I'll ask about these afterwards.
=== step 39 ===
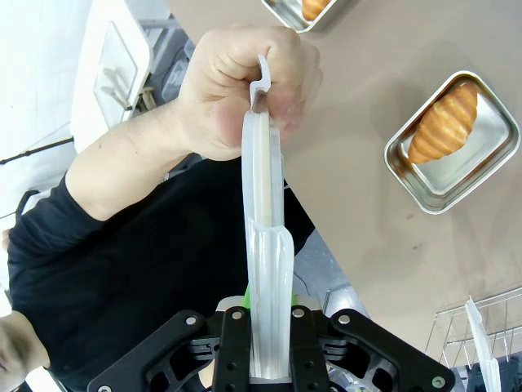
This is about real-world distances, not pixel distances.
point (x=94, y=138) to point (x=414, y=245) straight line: 138.5 cm.
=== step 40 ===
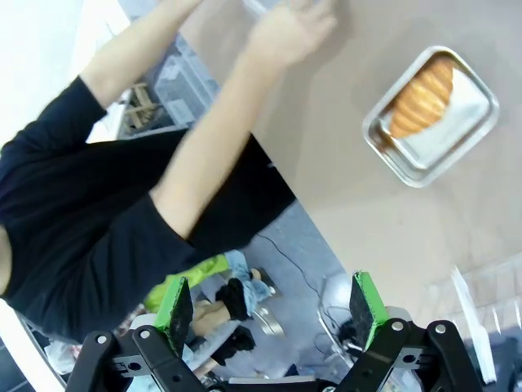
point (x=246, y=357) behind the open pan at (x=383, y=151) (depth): 279.9 cm.
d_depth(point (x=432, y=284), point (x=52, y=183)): 6.5 cm.
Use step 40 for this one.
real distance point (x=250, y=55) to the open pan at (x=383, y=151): 24.2 cm.
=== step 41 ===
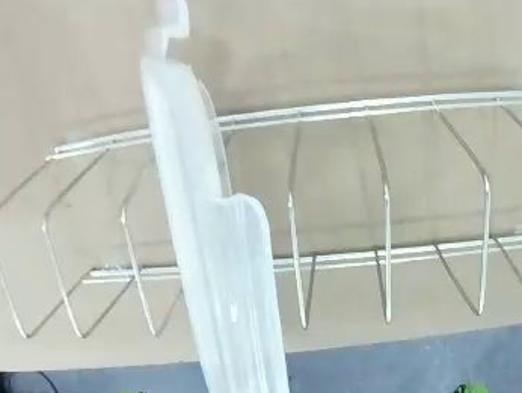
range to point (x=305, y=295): 34.6 cm.
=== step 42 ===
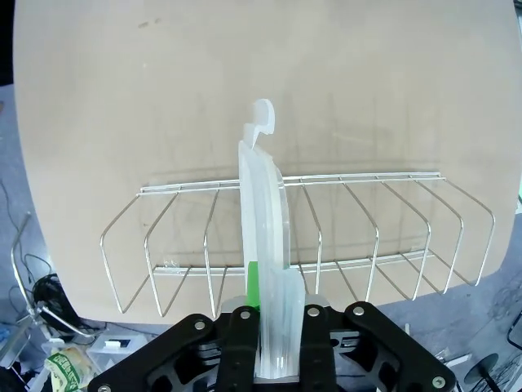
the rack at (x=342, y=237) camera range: 28.8 cm.
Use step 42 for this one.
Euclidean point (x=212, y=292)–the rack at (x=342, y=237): 14.8 cm.
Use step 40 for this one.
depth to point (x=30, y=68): 128.8 cm.
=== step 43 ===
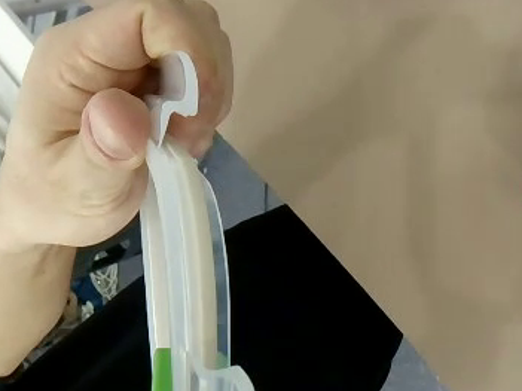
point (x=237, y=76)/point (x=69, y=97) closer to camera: Point (x=69, y=97).
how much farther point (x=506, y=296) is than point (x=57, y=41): 26.1 cm.
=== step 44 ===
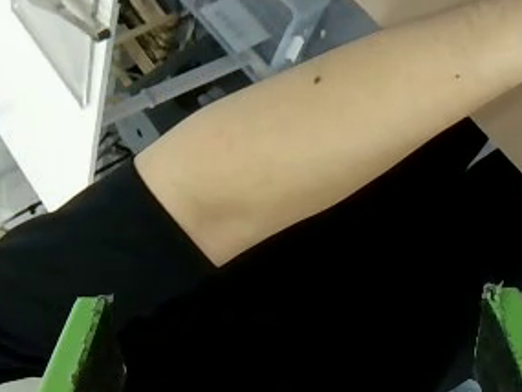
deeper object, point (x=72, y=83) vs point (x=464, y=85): Point (x=72, y=83).
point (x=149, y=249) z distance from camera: 40.3 cm.
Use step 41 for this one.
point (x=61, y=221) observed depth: 34.5 cm.
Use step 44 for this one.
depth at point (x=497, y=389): 12.0 cm.
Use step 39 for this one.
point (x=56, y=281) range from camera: 40.2 cm.
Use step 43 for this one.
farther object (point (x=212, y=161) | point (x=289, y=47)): Point (x=212, y=161).
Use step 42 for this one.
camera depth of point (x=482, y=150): 26.1 cm.
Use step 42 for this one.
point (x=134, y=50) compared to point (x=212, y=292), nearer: Point (x=134, y=50).
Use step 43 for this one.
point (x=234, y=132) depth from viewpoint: 59.2 cm.
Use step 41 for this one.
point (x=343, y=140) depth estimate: 30.5 cm.
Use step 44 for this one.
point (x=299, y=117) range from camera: 36.2 cm.
